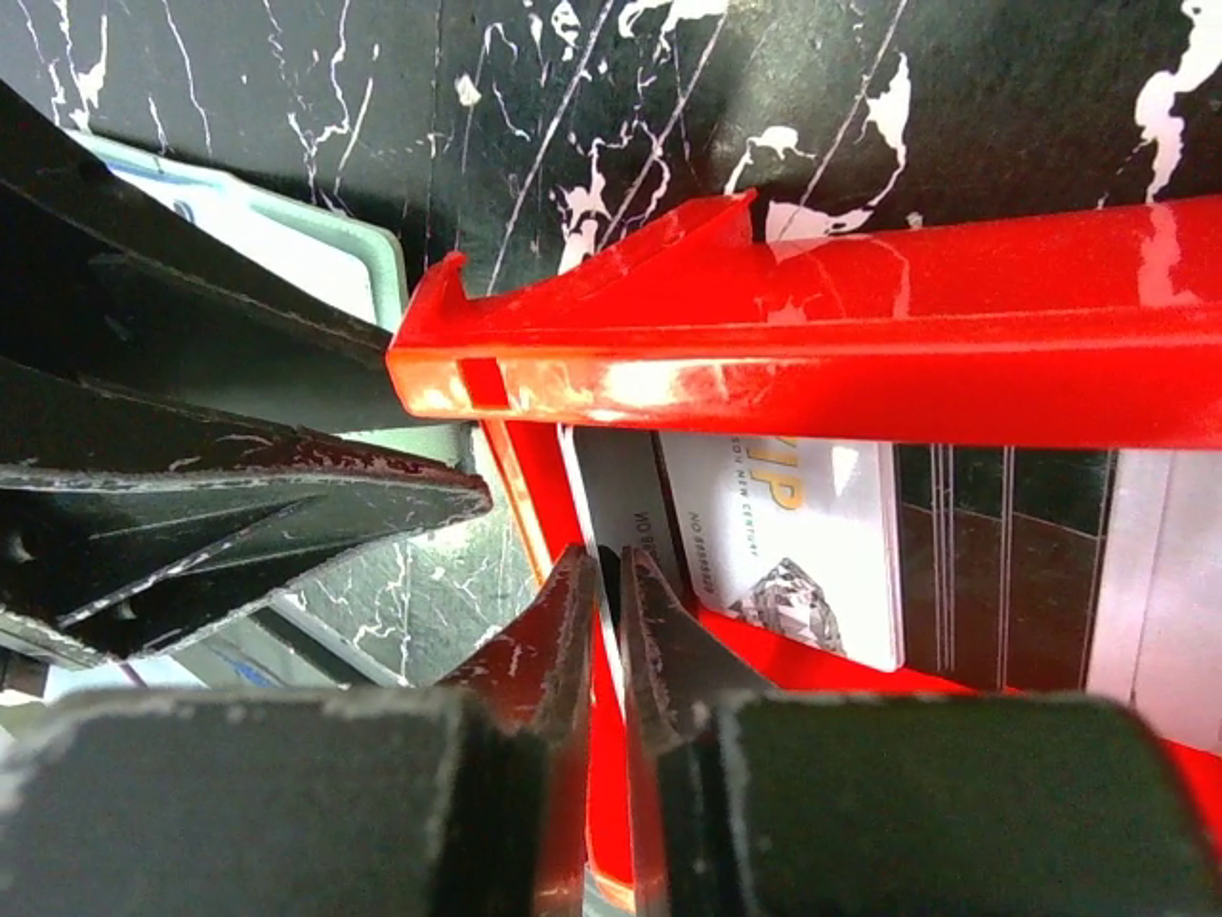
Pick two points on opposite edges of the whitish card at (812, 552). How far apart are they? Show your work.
True size ≈ 4.8 cm
Edge pixels: (685, 547), (899, 556)
Size in pixels = √((899 − 685)² + (556 − 547)²) = 214 px
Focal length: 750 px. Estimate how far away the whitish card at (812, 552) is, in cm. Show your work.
Distance = focal length × true size ÷ size in pixels = 750 × 4.8 ÷ 214 = 16.8 cm
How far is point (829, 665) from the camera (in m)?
0.178
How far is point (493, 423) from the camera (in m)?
0.144
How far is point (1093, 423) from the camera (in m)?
0.070
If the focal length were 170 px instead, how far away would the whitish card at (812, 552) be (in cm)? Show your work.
Distance = focal length × true size ÷ size in pixels = 170 × 4.8 ÷ 214 = 3.8 cm
